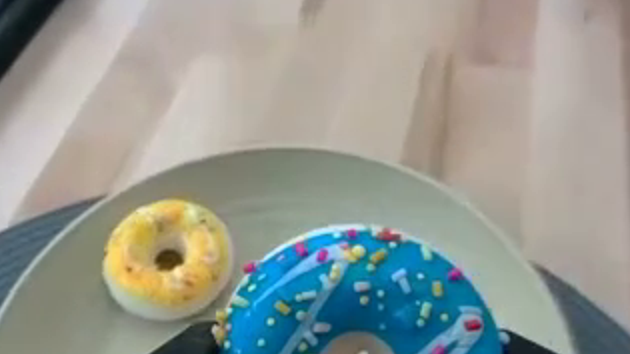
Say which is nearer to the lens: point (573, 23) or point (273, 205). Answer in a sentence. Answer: When point (573, 23) and point (273, 205) are compared by distance to the camera, the closer is point (273, 205).
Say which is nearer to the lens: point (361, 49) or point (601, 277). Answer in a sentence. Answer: When point (361, 49) and point (601, 277) are compared by distance to the camera, the closer is point (601, 277).
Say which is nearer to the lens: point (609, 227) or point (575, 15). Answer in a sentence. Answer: When point (609, 227) and point (575, 15) are compared by distance to the camera, the closer is point (609, 227).
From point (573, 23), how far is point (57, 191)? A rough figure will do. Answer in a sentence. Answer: The real-world distance between point (573, 23) and point (57, 191) is approximately 29 cm.
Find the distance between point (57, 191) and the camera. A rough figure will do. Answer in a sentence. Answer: Point (57, 191) appears at a camera distance of 31 cm.
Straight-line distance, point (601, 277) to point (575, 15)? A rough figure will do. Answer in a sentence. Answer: Point (601, 277) and point (575, 15) are 18 cm apart.
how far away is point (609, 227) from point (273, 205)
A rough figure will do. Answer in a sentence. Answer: The segment joining point (273, 205) and point (609, 227) has a length of 14 cm.
